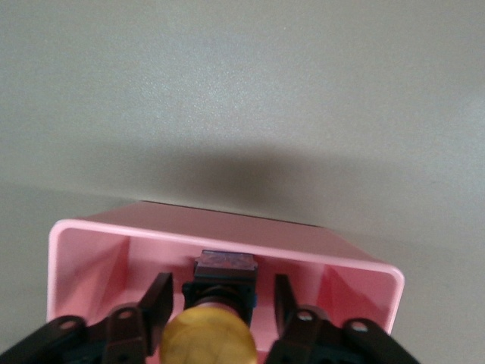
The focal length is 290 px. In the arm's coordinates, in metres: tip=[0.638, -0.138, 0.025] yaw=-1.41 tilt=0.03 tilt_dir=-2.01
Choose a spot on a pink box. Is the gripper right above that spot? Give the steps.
Pink box: pixel (83, 258)
Where the gripper would land: (225, 289)
Error right in the image ≈ -0.063 m
Error up in the image ≈ 0.029 m
Image right, in the arm's axes = (cos(yaw), sin(yaw)) = (cos(-1.41), sin(-1.41)) = (0.160, -0.987)
Image up, in the arm's axes = (-sin(yaw), cos(yaw)) = (0.987, 0.160)
Move = error right × image right + error up × image up = -0.063 × (0.160, -0.987) + 0.029 × (0.987, 0.160) = (0.019, 0.067) m
Goal = tip + move = (0.638, -0.138) + (0.019, 0.067) = (0.657, -0.071) m
Length of the move = √(0.019² + 0.067²) = 0.070 m
Lined up (within 0.02 m)? 0.070 ≥ 0.02, so no
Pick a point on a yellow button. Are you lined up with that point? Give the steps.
Yellow button: pixel (208, 334)
Where the gripper would land: (225, 289)
Error right in the image ≈ -0.004 m
Error up in the image ≈ 0.012 m (as if seen from straight overhead; perspective puts the point's pixel below the landing spot)
Image right, in the arm's axes = (cos(yaw), sin(yaw)) = (cos(-1.41), sin(-1.41)) = (0.160, -0.987)
Image up, in the arm's axes = (-sin(yaw), cos(yaw)) = (0.987, 0.160)
Move = error right × image right + error up × image up = -0.004 × (0.160, -0.987) + 0.012 × (0.987, 0.160) = (0.011, 0.006) m
Goal = tip + move = (0.638, -0.138) + (0.011, 0.006) = (0.649, -0.132) m
Length of the move = √(0.011² + 0.006²) = 0.013 m
Lined up (within 0.02 m)? 0.013 < 0.02, so yes
